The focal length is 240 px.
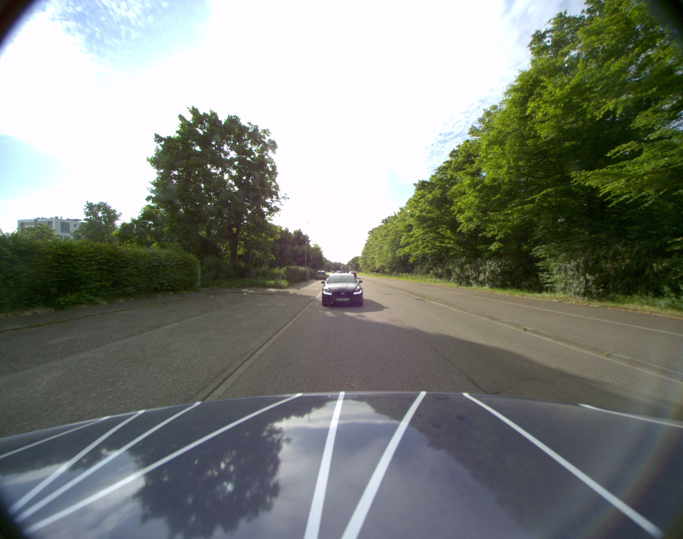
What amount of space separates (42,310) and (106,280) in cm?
180

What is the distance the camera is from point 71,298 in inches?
314

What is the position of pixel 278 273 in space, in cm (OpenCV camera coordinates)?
(-585, 15, 2187)

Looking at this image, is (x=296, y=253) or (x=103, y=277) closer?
(x=103, y=277)

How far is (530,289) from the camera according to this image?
46.6ft

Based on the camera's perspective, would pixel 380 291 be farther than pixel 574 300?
Yes

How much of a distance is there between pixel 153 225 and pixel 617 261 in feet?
110

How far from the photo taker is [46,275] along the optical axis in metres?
7.14

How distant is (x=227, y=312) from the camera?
9.28 metres

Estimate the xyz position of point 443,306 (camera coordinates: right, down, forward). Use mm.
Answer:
(5268, 1810, 12545)

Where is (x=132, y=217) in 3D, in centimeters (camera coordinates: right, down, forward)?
(-1890, -493, 2153)

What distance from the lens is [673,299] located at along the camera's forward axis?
7.99 meters

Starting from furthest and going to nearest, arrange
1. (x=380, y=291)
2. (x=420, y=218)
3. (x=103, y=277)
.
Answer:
(x=380, y=291), (x=420, y=218), (x=103, y=277)

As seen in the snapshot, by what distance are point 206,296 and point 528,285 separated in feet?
63.2

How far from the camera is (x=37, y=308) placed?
7.10 m

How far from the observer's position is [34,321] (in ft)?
21.7

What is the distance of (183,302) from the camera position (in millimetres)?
10730

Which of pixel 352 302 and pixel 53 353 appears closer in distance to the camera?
pixel 53 353

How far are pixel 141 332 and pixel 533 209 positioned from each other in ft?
51.1

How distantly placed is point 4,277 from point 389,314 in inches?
459

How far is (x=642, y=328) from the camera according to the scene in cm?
701

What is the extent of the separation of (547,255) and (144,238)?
94.4 feet

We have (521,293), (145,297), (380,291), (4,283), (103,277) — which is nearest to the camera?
(4,283)
